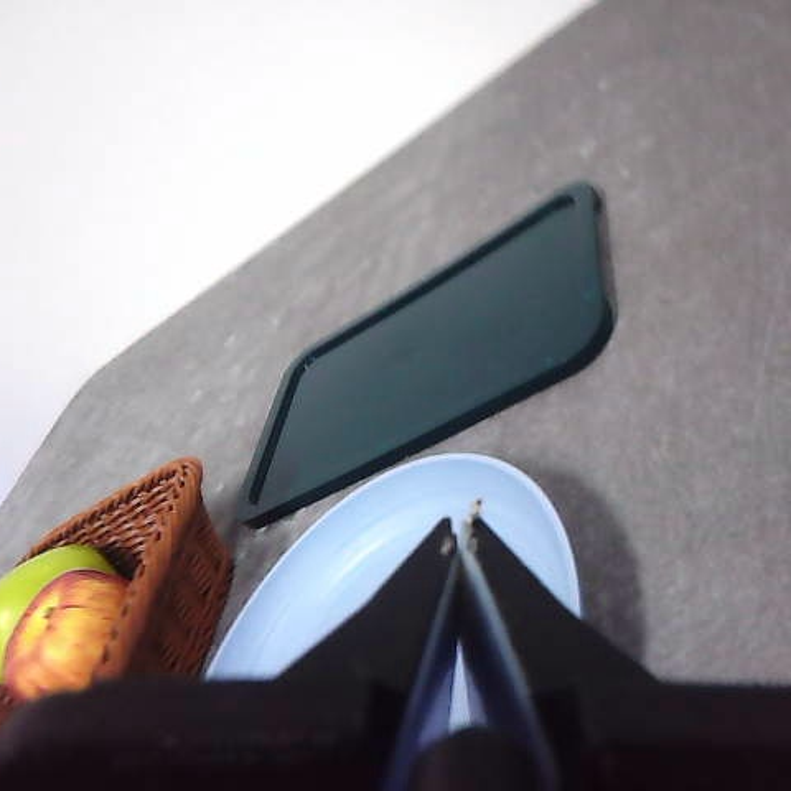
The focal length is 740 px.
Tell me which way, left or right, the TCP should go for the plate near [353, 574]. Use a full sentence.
Measured against the claw, the plate near [353, 574] lies left.
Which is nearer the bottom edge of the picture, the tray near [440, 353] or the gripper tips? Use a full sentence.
The gripper tips are closer to the bottom edge than the tray near [440, 353].
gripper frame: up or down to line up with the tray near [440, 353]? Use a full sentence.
For pointing at the tray near [440, 353], the required vertical shift in the gripper frame is down.
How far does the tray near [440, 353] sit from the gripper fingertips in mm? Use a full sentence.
The tray near [440, 353] lies roughly 306 mm from the fingertips.
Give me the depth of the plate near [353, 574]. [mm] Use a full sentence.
The distance from the camera to the plate near [353, 574] is 336 mm.
